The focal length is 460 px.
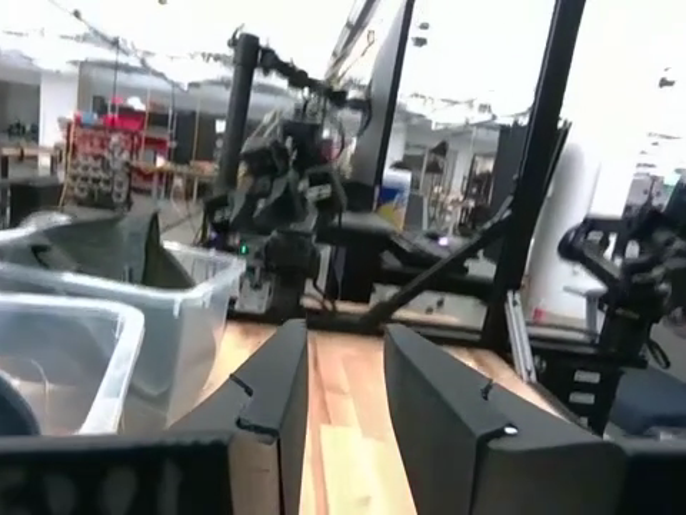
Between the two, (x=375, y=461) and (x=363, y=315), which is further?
(x=363, y=315)

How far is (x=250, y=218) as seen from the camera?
1.929 ft

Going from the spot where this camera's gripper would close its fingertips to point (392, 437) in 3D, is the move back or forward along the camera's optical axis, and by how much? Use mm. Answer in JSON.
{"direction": "forward", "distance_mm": 334}

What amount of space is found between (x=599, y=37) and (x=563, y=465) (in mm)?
3895

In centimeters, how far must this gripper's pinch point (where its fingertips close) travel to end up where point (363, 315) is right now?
59.0

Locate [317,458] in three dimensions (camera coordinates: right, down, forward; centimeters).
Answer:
(-2.2, 17.3, 39.6)

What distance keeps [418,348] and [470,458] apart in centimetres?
2.9

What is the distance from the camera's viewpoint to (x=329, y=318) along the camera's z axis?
679 millimetres

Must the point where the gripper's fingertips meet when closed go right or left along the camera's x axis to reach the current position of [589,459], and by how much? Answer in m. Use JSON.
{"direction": "right", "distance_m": 0.020}

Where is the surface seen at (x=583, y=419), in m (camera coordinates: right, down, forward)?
(0.386, 0.261, 0.766)

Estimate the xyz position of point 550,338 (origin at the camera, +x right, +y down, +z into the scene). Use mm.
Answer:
(328, 128, 755)

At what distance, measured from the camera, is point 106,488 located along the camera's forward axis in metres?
0.035

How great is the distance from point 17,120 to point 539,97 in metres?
4.378

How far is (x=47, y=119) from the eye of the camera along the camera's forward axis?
3.742 m

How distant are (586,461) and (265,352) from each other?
56 millimetres

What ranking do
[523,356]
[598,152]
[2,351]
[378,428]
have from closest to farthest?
[2,351], [378,428], [523,356], [598,152]

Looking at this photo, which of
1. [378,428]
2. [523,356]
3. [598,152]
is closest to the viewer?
[378,428]

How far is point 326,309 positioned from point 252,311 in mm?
110

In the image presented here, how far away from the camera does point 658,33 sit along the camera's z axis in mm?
3209

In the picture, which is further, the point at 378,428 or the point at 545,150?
the point at 545,150

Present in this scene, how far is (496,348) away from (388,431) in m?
0.352

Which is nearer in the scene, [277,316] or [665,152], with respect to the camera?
[277,316]

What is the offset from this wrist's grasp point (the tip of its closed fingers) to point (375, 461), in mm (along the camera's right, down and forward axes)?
(25, 157, 293)

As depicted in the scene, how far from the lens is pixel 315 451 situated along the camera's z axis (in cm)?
40.5

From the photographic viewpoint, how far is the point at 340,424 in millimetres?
453

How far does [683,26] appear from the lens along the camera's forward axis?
10.480ft

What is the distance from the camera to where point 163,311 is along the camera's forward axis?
0.366 meters
